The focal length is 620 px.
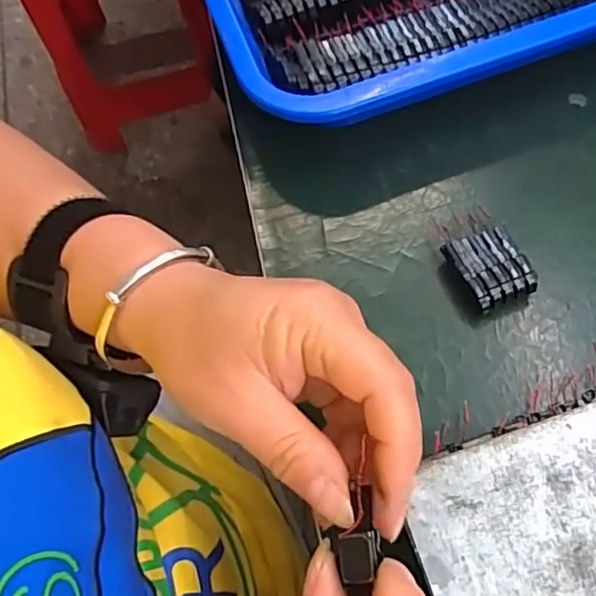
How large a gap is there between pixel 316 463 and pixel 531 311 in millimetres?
150

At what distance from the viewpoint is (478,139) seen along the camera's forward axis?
0.34m

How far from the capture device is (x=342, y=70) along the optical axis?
0.34 m

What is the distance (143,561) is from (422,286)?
0.585 ft

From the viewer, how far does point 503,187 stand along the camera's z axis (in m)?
0.33

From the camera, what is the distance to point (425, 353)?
0.946 ft

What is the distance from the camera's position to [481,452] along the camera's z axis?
244 mm

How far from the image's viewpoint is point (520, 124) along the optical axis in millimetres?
345

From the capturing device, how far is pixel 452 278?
0.31m

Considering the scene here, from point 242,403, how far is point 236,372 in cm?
1.0

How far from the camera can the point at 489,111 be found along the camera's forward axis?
351 millimetres

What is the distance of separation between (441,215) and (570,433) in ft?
0.43

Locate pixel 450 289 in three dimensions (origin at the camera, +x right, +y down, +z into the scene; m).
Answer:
(0.079, -0.002, 0.306)

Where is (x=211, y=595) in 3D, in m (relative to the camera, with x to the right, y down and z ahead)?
(-0.039, 0.145, 0.297)

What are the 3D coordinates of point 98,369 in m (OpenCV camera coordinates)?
(-0.089, 0.035, 0.302)

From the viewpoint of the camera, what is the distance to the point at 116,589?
24.2 centimetres
